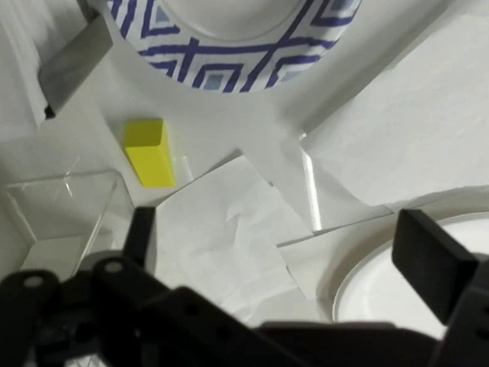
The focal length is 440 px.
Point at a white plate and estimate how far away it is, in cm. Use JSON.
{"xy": [231, 21], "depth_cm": 29.3}
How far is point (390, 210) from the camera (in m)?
0.369
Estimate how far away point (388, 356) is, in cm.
8.7
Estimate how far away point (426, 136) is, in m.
0.316
